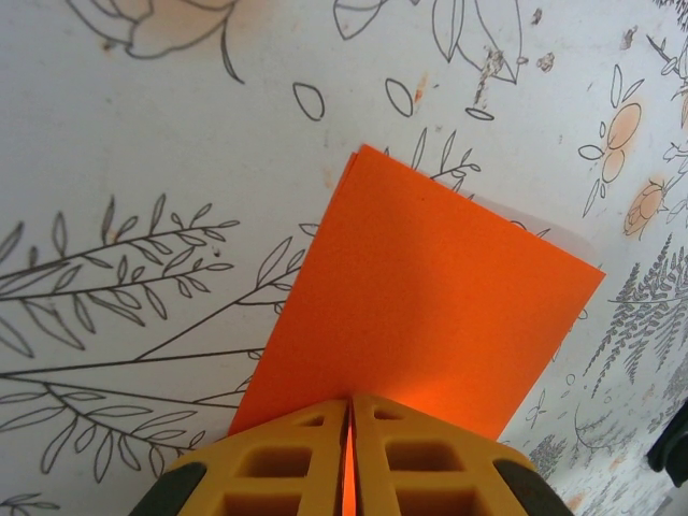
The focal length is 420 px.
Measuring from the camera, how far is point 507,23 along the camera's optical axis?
7.0 cm

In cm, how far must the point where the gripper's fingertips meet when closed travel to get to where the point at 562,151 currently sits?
7.6

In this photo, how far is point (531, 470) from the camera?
61 millimetres

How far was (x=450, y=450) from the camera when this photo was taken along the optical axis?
6.7cm

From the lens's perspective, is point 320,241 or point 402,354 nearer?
point 320,241

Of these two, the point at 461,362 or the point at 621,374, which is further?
the point at 621,374

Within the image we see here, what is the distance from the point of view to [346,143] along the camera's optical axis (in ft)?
0.210

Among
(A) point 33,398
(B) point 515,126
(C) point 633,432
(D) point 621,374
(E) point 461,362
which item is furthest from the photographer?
(C) point 633,432

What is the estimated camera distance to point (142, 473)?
71 millimetres

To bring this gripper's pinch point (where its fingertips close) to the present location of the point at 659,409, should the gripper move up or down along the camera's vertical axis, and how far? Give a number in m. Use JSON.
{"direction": "down", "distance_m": 0.063}

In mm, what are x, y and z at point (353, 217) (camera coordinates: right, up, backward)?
(2, 7, -70)

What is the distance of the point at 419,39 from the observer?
0.206 feet

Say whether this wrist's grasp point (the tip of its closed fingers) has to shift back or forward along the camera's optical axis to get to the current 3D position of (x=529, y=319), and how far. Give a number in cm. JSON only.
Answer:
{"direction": "forward", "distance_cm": 2.4}

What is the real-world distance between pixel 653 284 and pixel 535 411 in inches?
2.66

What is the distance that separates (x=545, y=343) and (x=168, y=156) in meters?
0.121

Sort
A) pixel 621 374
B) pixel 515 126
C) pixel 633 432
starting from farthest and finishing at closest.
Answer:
pixel 633 432 > pixel 621 374 > pixel 515 126

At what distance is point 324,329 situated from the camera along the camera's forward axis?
78mm

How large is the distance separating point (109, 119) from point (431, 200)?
53 millimetres

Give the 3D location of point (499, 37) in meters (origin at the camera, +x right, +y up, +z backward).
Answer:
(0.027, 0.037, -0.071)

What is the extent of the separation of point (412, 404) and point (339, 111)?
0.074 metres

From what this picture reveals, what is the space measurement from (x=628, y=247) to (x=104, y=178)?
0.148 metres

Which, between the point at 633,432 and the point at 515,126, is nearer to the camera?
the point at 515,126

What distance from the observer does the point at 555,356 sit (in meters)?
0.142

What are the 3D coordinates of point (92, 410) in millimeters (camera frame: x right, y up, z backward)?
(-36, -22, -61)

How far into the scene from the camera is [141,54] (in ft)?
0.150

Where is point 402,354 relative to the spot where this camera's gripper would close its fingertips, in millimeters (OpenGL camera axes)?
(12, 14, -1)

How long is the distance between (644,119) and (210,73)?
0.359ft
